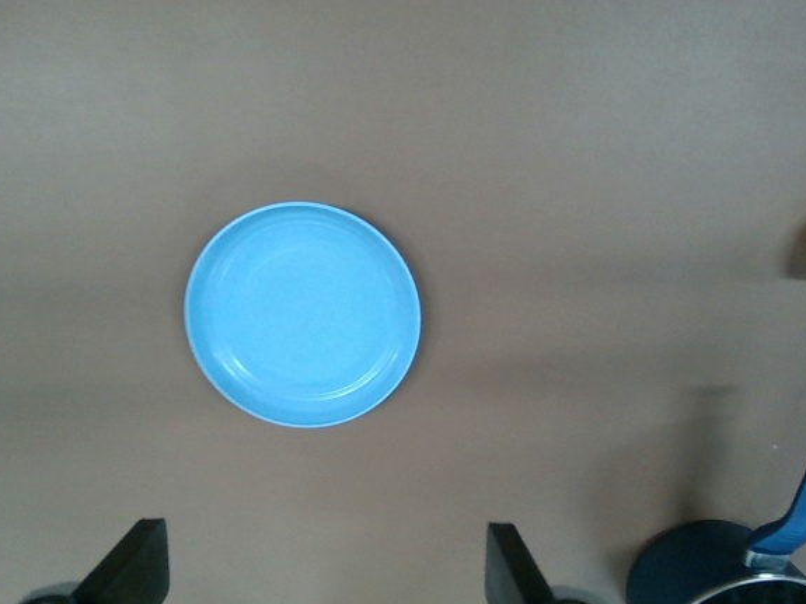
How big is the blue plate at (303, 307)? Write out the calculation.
Physical span ~ 19.7 cm
Edges: (185, 314), (419, 314)
Span in pixels = 419 - 185 = 234 px
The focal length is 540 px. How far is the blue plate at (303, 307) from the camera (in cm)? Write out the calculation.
Depth = focal length * physical span / span in pixels = 540 * 19.7 / 234 = 45.5 cm
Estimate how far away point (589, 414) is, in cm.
50.6
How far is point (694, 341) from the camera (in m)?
0.48
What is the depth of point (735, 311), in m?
0.47
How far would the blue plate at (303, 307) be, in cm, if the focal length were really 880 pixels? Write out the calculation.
Depth = focal length * physical span / span in pixels = 880 * 19.7 / 234 = 74.1 cm
